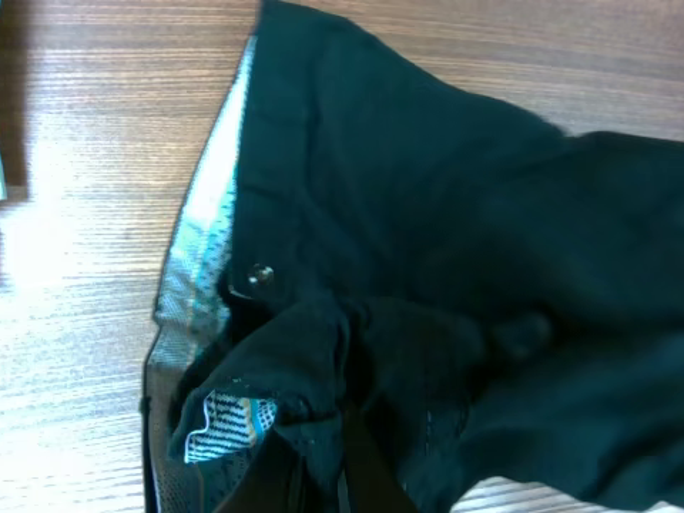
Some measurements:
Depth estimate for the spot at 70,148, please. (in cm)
That's 27.1 centimetres.
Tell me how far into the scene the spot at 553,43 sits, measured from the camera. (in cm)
The camera is 35.9 centimetres from the spot at 553,43.
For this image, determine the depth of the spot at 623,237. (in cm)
Maybe 35.2 centimetres.
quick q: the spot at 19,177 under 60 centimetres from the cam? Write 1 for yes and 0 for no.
1
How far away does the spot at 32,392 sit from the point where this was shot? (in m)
About 0.272 metres from the camera.
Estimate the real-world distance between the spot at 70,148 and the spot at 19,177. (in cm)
Somewhere around 3.3 centimetres.
